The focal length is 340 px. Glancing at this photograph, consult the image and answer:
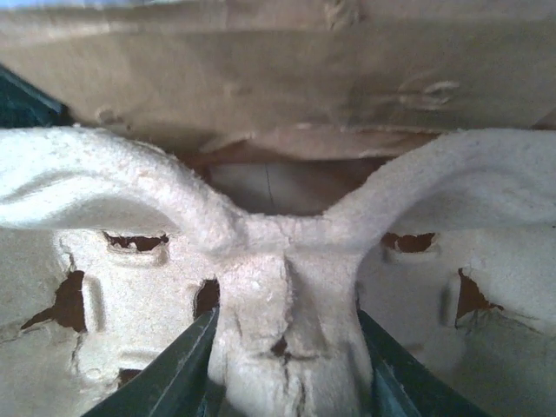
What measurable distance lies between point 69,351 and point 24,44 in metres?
0.10

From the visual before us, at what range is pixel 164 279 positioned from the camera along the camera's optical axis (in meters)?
0.12

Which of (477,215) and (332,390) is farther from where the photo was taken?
(477,215)

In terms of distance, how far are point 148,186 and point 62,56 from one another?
0.03 metres

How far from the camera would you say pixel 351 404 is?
0.210ft

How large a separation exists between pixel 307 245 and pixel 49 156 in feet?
0.18

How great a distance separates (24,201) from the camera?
7.4 cm

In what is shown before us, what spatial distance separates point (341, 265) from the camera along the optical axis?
6.9 cm

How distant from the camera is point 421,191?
0.216 feet

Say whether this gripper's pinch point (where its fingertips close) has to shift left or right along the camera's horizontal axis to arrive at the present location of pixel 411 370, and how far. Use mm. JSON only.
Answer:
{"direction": "right", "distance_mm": 23}

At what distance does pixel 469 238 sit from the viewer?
0.12 meters

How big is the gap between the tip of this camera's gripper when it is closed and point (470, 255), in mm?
71

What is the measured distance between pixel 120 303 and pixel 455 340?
4.76 inches

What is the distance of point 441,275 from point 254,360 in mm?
83

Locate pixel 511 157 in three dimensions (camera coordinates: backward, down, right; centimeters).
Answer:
(-6.5, -1.0, 4.6)

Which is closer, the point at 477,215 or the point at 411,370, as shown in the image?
the point at 411,370

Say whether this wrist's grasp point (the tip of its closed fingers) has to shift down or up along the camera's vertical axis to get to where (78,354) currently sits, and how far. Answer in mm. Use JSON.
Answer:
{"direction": "down", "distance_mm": 19}

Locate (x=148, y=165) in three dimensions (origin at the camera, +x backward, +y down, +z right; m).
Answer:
(-0.067, -0.009, -0.025)

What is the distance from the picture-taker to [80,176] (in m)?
0.07

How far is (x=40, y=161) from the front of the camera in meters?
0.07

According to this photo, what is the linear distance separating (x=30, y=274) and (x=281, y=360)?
99 millimetres

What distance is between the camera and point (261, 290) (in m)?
0.07

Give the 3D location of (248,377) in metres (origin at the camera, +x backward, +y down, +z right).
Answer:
(-0.063, 0.031, -0.005)

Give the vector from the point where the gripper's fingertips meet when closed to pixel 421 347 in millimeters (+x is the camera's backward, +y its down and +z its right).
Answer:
(-27, 17, 51)
